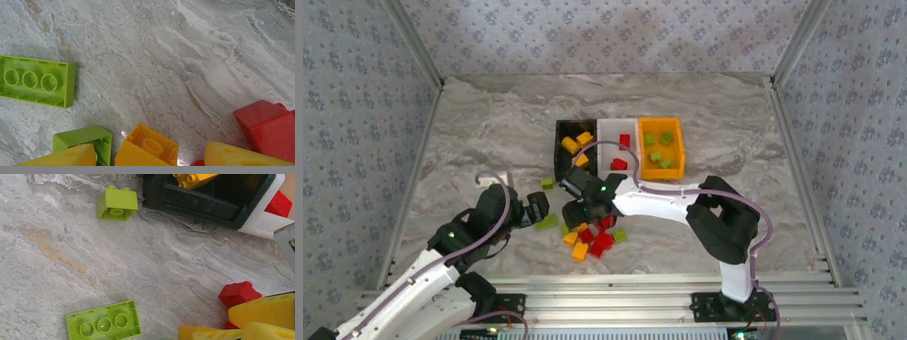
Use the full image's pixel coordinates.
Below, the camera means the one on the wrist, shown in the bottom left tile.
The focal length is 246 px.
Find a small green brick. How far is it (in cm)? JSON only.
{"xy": [117, 203], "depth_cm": 22.8}
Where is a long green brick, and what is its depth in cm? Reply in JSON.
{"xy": [103, 325], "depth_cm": 21.7}
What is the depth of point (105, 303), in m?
0.23
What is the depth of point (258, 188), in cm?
25.0
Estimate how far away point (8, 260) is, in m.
0.21
